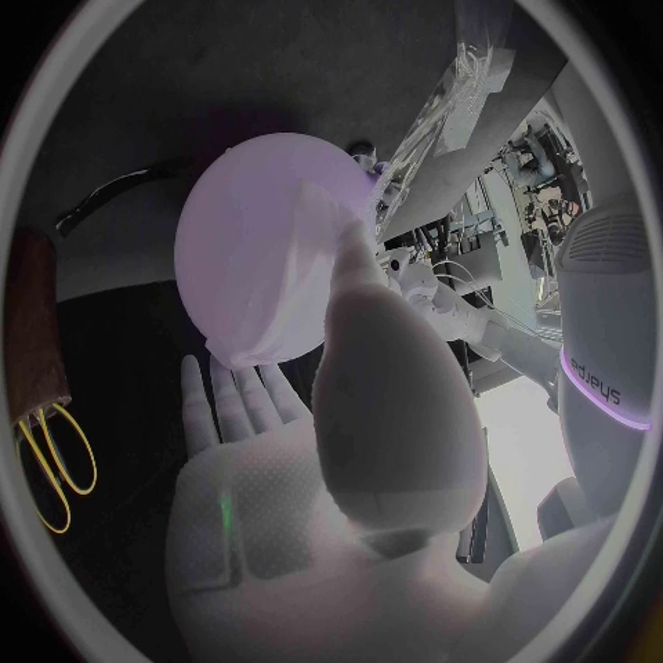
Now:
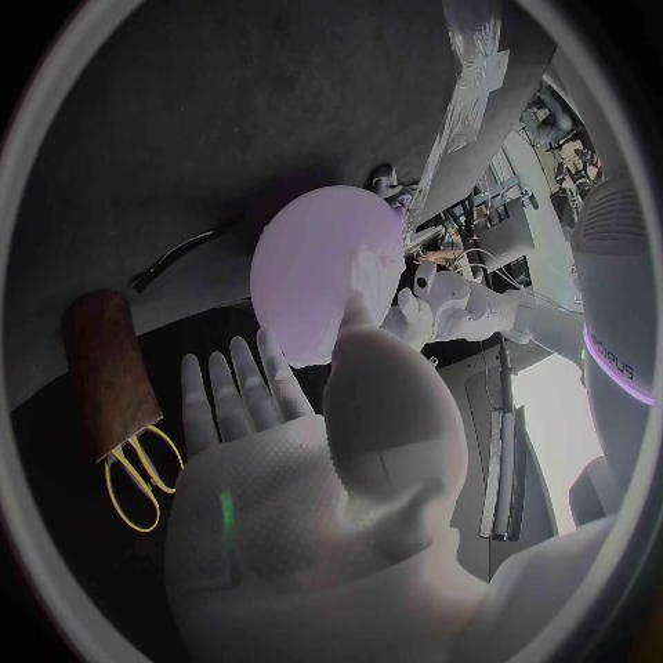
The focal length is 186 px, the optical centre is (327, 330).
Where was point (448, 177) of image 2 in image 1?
[430, 186]
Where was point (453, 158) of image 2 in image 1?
[439, 163]
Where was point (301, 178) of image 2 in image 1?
[263, 126]
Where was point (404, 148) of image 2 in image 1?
[389, 128]
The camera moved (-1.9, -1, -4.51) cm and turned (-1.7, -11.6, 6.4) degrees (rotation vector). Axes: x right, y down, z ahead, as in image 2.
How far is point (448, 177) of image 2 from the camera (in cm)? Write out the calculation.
In image 1: (430, 186)
Lens distortion: too large to triangulate
Depth: about 30.3 cm
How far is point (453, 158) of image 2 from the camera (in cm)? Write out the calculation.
In image 1: (439, 163)
Lens distortion: too large to triangulate
Depth: about 23.3 cm
